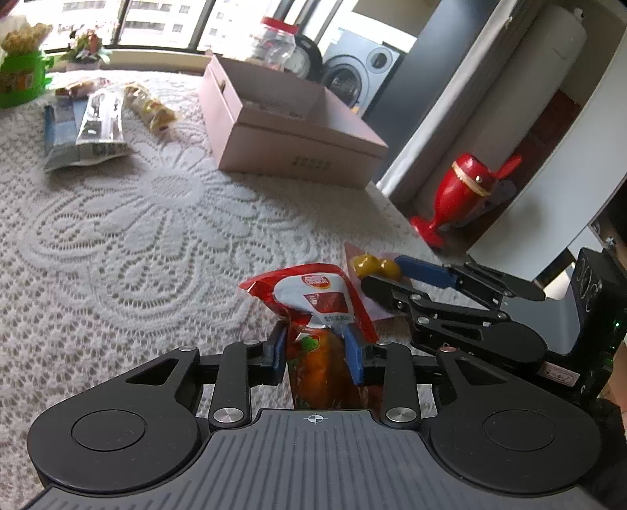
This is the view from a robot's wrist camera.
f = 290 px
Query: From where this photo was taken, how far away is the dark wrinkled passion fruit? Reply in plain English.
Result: There isn't a dark wrinkled passion fruit in this view.
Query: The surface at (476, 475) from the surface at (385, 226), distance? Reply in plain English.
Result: Best guess: 308 millimetres.
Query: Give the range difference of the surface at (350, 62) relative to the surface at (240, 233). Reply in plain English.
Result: 1351 millimetres farther.
